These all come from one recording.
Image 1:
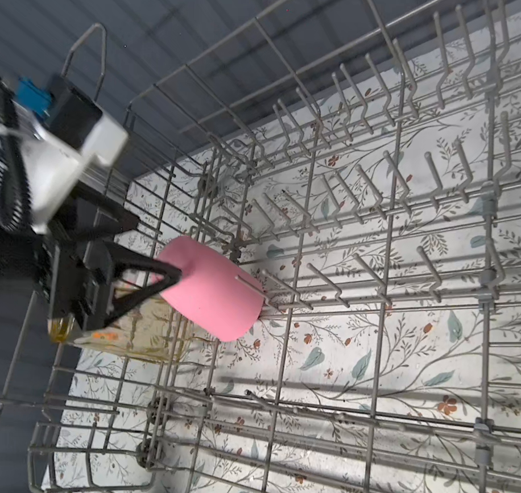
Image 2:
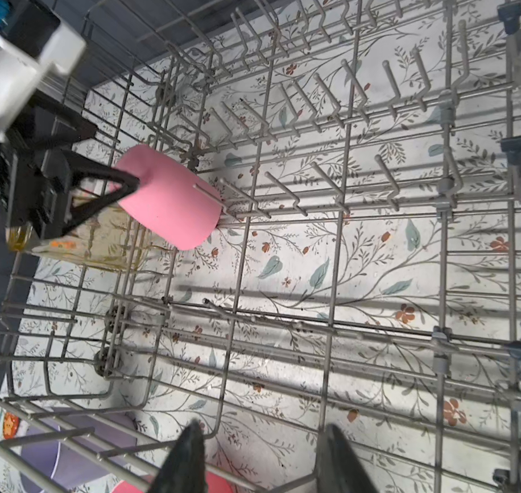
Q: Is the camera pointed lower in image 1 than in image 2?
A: no
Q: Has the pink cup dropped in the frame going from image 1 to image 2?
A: no
